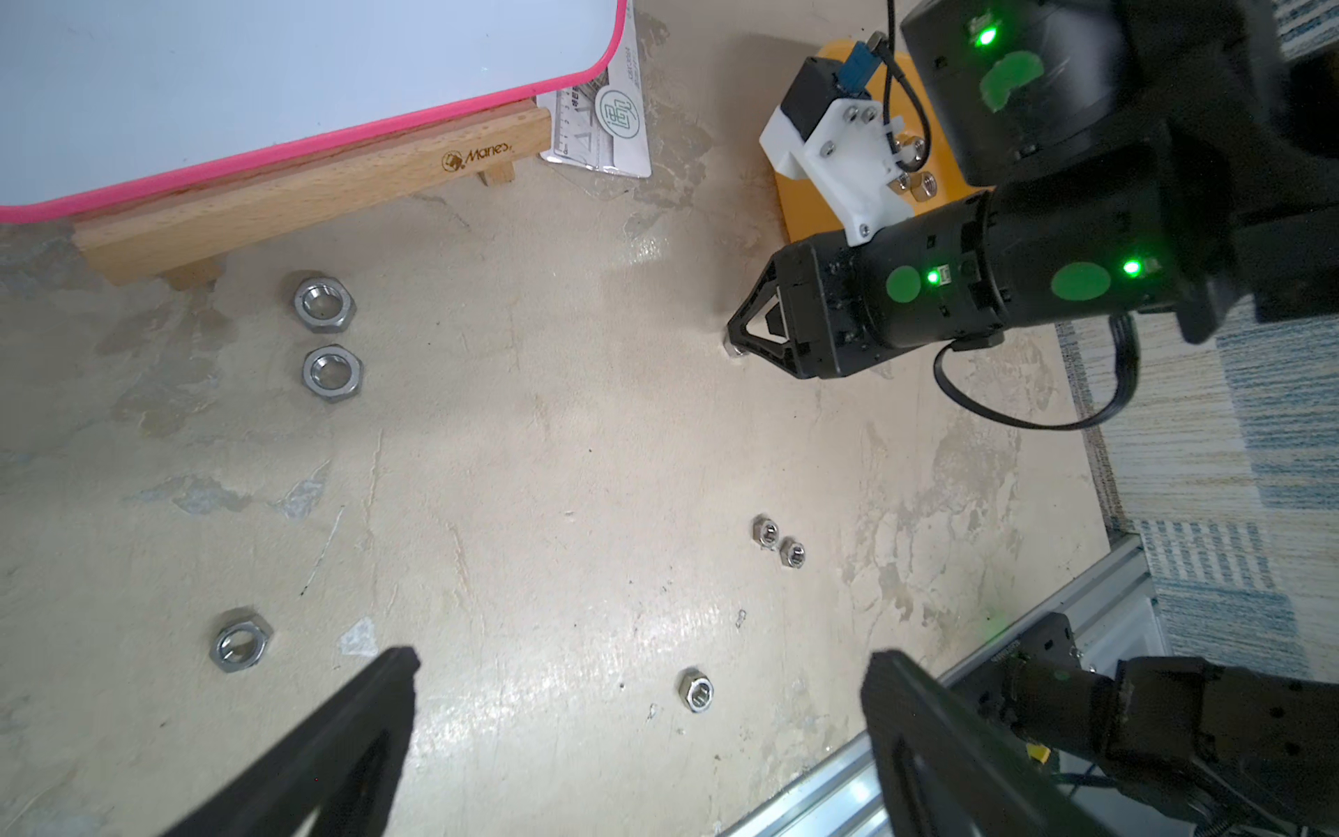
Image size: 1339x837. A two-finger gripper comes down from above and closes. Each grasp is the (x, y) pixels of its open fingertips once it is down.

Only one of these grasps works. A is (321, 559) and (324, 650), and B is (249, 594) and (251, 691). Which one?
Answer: B

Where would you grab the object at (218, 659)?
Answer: [[206, 607], [279, 677]]

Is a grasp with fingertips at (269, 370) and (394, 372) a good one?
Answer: Yes

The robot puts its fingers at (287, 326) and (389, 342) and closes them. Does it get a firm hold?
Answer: No

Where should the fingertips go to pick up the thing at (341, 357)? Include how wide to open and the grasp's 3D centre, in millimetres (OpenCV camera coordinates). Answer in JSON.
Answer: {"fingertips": [[288, 407], [381, 345]], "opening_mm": 48, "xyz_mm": [-155, -15, 231]}

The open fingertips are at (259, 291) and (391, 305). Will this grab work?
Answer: Yes

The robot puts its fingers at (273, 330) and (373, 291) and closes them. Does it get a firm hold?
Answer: Yes

